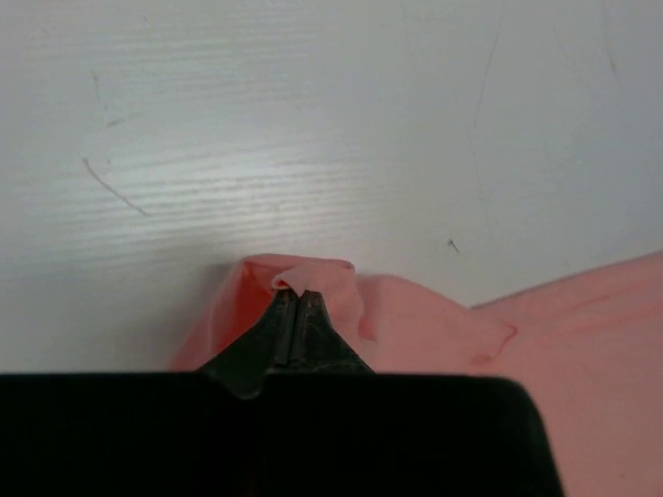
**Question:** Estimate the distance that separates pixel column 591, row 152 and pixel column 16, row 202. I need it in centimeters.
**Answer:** Best guess: 33.9 centimeters.

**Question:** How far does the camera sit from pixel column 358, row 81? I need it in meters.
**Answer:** About 0.245 meters.

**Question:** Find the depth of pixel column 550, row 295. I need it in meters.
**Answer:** Estimated at 0.288 meters.

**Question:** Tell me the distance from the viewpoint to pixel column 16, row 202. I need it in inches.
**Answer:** Roughly 7.7 inches from the viewpoint.

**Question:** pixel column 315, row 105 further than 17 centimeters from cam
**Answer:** yep

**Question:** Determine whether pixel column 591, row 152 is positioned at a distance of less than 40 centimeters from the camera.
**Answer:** yep

